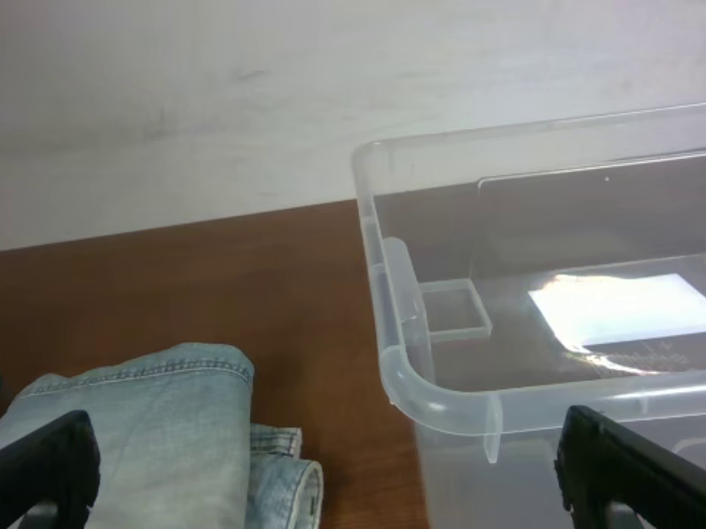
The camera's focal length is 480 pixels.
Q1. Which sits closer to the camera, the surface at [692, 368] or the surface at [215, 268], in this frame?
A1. surface at [692, 368]

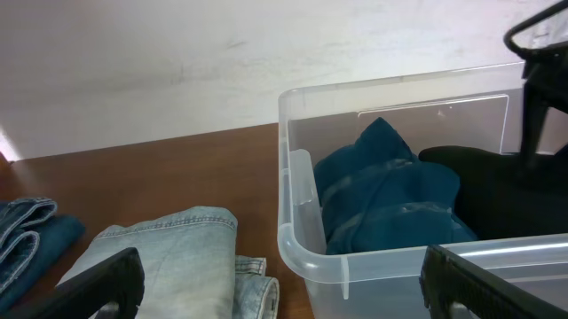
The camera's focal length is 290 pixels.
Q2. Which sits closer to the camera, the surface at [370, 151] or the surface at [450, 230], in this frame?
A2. surface at [450, 230]

